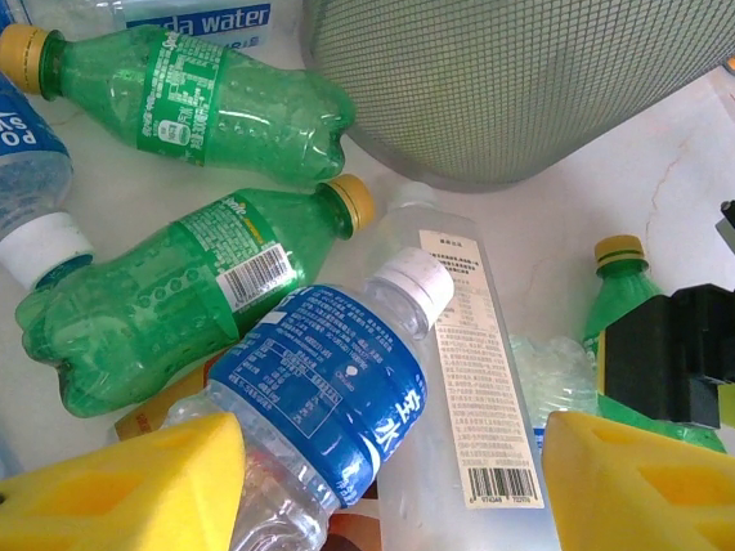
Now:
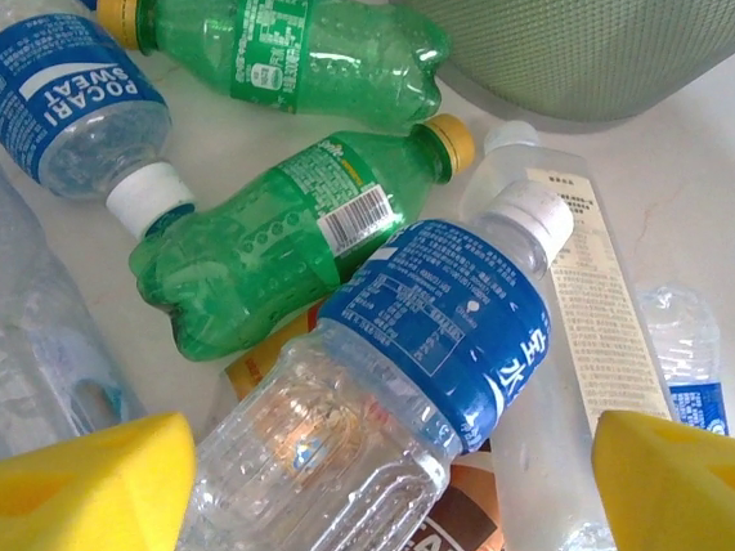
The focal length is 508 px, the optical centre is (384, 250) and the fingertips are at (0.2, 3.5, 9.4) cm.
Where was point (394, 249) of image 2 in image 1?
[283, 313]
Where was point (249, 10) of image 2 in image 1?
[158, 70]
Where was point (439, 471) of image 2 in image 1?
[314, 528]
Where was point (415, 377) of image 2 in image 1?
[293, 439]
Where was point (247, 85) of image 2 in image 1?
[154, 139]
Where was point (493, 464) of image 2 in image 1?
[379, 510]
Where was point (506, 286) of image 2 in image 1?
[383, 352]
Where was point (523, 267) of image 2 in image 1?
[401, 332]
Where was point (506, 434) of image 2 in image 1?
[390, 483]
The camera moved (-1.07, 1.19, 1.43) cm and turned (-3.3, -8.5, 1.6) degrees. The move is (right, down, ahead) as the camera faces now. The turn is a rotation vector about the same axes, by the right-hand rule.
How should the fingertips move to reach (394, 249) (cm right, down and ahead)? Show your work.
In image 1: (283, 313)
Lens distortion: small
Without the rotation = (283, 313) rotated by (3.3, 8.5, -1.6) degrees = (361, 284)
Parallax in y = 284 - 249 = 35 px
Pixels from centre = 284 - 250 = 34 px
Depth = (focal length · move down - pixels from centre · move ahead) / parallax = (508 · 1.19 - 34 · 1.43) / 35 = (604.52 - 48.62) / 35 = 555.9 / 35 = 15.9 cm
Right of the camera = (x - centre x) · depth / focal length = (394 - 384) · 15.9 / 508 = 0.3 cm
Down from the camera = (y - centre y) · depth / focal length = (249 - 250) · 15.9 / 508 = 0.0 cm
From the fingertips = (right, down, depth) - fingertips = (0.3, 0.0, 15.9) - (0.2, 3.5, 9.4) = (0.1, -3.5, 6.5) cm
Between the fingers? no
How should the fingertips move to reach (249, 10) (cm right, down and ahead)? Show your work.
In image 1: (158, 70)
Lens distortion: small
Without the rotation = (158, 70) rotated by (3.3, 8.5, -1.6) degrees = (234, 52)
Parallax in y = 52 - 10 = 42 px
Pixels from centre = 52 - 250 = -198 px
Depth = (focal length · move down - pixels from centre · move ahead) / parallax = (508 · 1.19 - (-198) · 1.43) / 42 = (604.52 - (-283.14)) / 42 = 887.66 / 42 = 21.1 cm
Right of the camera = (x - centre x) · depth / focal length = (249 - 384) · 21.1 / 508 = -5.6 cm
Down from the camera = (y - centre y) · depth / focal length = (10 - 250) · 21.1 / 508 = -10.0 cm
From the fingertips = (right, down, depth) - fingertips = (-5.6, -10.0, 21.1) - (0.2, 3.5, 9.4) = (-5.8, -13.5, 11.7) cm
Between the fingers? no
